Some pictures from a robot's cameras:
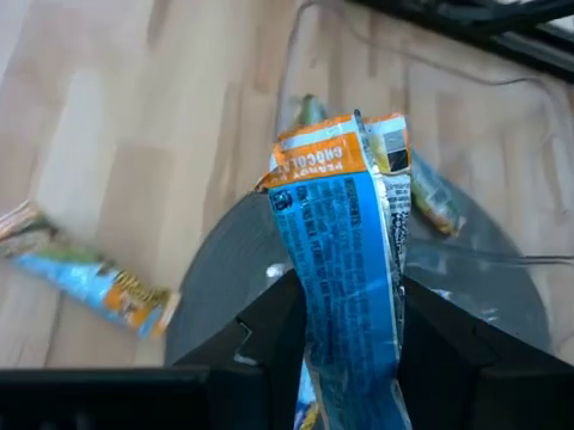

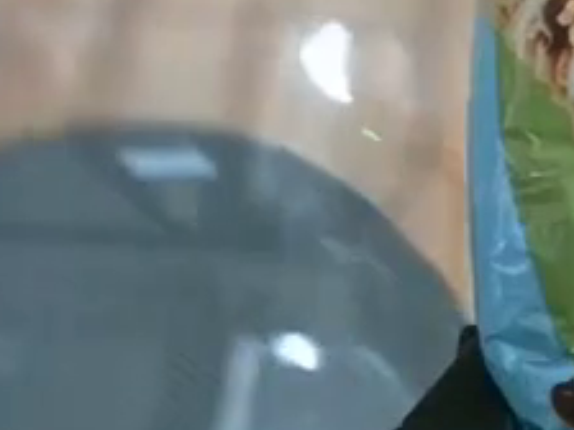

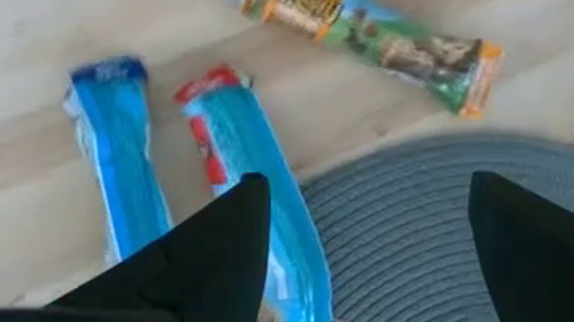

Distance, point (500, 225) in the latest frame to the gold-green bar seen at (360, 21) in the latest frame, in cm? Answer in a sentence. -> The segment joining point (500, 225) in the latest frame and the gold-green bar seen at (360, 21) in the latest frame has a length of 15.5 centimetres.
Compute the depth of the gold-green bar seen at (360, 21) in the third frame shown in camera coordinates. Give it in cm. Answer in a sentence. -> Relative to the camera, the gold-green bar seen at (360, 21) in the third frame shown sits at a depth of 22.6 centimetres.
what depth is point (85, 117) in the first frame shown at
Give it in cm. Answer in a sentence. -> The depth at point (85, 117) in the first frame shown is 31.2 centimetres.
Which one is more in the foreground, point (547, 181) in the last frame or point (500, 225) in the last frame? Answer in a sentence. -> Between point (547, 181) in the last frame and point (500, 225) in the last frame, the one that comes first in depth is point (500, 225) in the last frame.
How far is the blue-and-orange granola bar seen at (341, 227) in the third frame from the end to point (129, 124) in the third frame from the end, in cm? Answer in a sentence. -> The direct distance between the blue-and-orange granola bar seen at (341, 227) in the third frame from the end and point (129, 124) in the third frame from the end works out to 28.1 centimetres.
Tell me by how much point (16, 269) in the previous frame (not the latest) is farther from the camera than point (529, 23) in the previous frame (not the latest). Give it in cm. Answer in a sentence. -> The depth gap between point (529, 23) in the previous frame (not the latest) and the farther point (16, 269) in the previous frame (not the latest) is 34.6 centimetres.
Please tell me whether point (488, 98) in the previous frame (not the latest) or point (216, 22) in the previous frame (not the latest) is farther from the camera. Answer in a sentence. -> Checking point (488, 98) in the previous frame (not the latest) against point (216, 22) in the previous frame (not the latest), the farther from the camera turns out to be point (216, 22) in the previous frame (not the latest).
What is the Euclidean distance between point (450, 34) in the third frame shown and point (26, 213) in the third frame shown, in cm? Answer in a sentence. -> The distance separating point (450, 34) in the third frame shown and point (26, 213) in the third frame shown is roughly 21.0 centimetres.
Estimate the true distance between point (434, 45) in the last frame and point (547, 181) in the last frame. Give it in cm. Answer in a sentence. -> As the crow flies, point (434, 45) in the last frame to point (547, 181) in the last frame is 9.9 centimetres.
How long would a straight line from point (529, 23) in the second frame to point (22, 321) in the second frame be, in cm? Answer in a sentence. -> As the crow flies, point (529, 23) in the second frame to point (22, 321) in the second frame is 36.9 centimetres.
